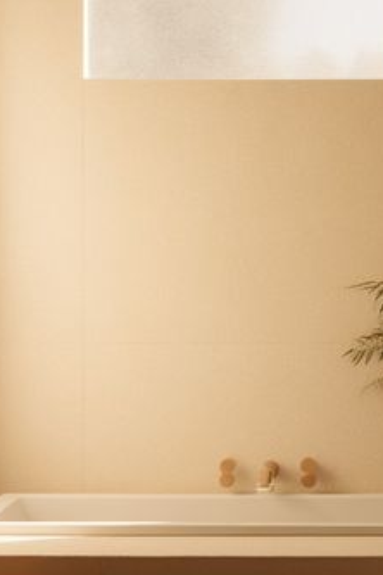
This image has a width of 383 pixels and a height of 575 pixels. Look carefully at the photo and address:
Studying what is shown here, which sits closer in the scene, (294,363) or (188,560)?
(188,560)

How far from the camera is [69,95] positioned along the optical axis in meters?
4.53

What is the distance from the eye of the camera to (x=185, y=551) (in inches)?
139

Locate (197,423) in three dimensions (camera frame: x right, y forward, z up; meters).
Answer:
(0.02, 4.51, -0.46)

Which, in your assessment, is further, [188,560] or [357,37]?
[357,37]

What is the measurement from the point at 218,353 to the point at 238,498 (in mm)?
488

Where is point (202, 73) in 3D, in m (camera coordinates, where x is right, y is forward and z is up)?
(0.04, 4.52, 0.73)

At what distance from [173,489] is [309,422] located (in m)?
0.51

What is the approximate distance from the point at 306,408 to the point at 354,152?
881mm

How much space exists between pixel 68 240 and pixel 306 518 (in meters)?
1.23

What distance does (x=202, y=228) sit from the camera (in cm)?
450

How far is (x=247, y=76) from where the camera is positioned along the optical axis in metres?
4.51

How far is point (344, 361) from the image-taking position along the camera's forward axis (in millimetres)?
4483

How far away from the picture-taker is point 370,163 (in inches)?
176

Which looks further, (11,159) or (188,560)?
(11,159)

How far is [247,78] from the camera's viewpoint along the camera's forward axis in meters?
4.51

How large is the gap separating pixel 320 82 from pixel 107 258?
0.94 meters

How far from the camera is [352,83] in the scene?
4468 millimetres

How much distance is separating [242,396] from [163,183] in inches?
30.2

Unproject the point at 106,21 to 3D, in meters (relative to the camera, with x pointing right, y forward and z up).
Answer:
(-0.29, 4.57, 0.91)

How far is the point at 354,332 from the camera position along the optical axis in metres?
4.48
